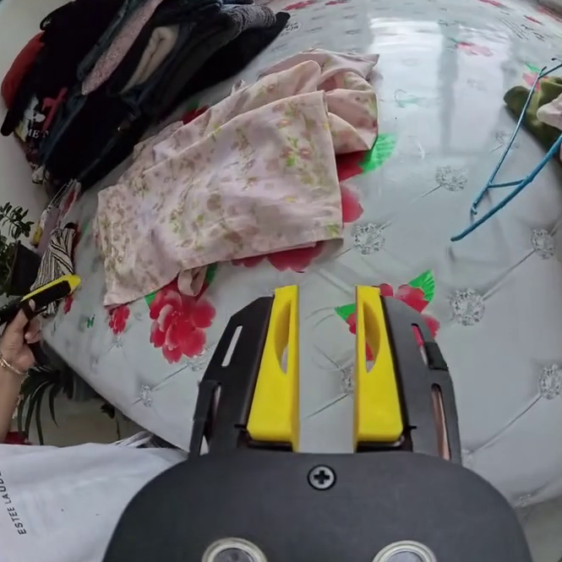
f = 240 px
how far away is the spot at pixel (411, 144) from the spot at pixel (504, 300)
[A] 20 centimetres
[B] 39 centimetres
A
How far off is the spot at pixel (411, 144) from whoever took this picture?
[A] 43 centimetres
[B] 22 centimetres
B
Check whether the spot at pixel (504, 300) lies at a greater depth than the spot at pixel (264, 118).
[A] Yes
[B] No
B
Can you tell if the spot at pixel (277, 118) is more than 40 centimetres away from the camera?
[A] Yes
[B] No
B
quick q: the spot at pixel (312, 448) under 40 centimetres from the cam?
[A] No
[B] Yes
B
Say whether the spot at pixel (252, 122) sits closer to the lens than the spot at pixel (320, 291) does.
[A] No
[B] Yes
A
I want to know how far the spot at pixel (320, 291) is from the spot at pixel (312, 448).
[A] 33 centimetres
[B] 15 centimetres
B
